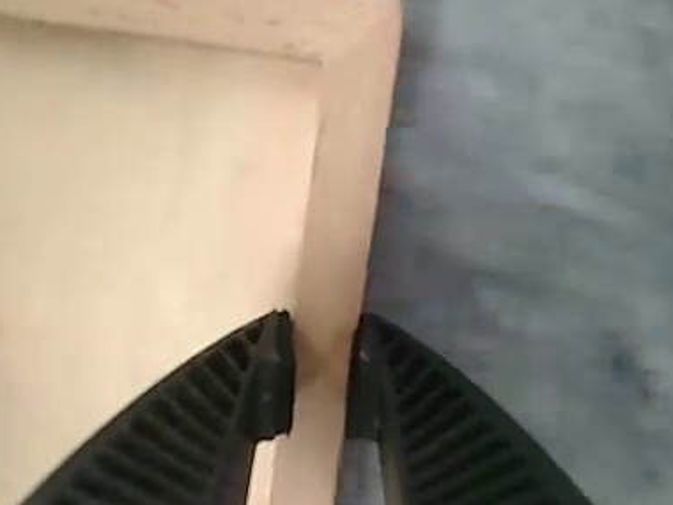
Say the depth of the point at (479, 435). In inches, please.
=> about 3.8 inches
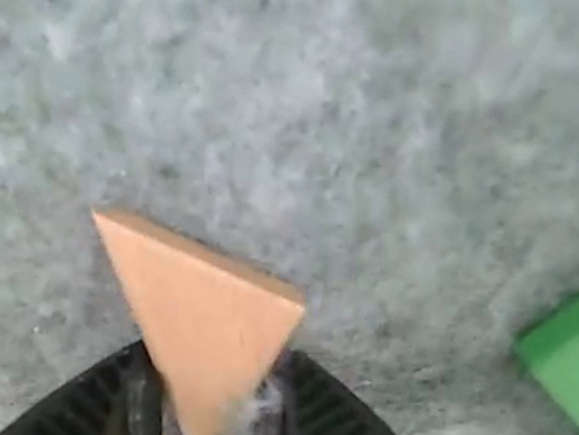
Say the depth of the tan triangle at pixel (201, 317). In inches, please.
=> about 4.2 inches
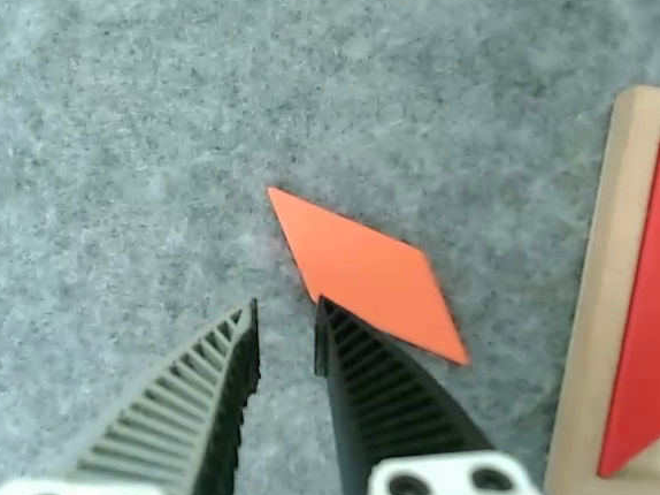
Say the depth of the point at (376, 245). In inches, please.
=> about 5.4 inches
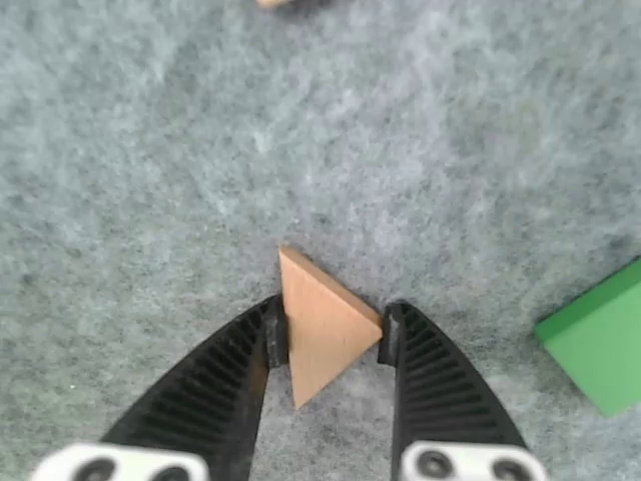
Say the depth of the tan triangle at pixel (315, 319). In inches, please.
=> about 4.4 inches
